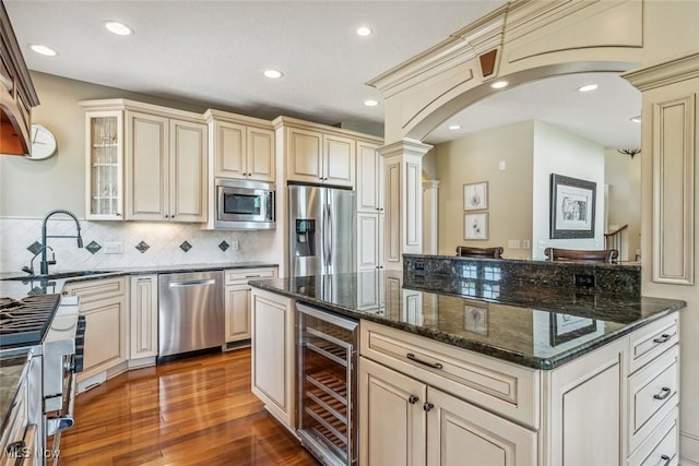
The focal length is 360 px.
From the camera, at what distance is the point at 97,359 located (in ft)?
9.44

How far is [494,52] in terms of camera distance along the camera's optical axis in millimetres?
2369

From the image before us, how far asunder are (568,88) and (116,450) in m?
4.58

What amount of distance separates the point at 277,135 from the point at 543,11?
8.94 feet

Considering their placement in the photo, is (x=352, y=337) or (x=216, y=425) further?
(x=216, y=425)

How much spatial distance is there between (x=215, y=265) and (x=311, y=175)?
143cm

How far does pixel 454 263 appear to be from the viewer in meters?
2.60

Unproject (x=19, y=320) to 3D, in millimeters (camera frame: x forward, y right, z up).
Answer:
(1283, -1171, -310)

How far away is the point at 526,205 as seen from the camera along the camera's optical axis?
4559 millimetres

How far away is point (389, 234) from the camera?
126 inches

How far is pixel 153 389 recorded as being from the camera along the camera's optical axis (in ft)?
9.34

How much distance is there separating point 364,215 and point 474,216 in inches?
67.2

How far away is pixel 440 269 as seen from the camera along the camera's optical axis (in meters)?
2.71

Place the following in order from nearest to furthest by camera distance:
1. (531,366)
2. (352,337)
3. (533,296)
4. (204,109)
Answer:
(531,366), (352,337), (533,296), (204,109)

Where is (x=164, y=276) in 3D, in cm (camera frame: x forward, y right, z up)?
(335, -171, -40)

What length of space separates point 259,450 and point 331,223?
2.49 metres

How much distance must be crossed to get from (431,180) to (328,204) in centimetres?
223

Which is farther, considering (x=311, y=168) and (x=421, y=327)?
(x=311, y=168)

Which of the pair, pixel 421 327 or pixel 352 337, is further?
pixel 352 337

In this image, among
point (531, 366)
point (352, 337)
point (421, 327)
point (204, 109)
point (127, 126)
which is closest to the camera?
point (531, 366)

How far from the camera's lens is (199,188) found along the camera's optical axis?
12.3 ft

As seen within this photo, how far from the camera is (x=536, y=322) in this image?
1.37 meters

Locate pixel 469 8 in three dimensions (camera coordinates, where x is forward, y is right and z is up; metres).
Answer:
(2.23, 0.74, 1.38)
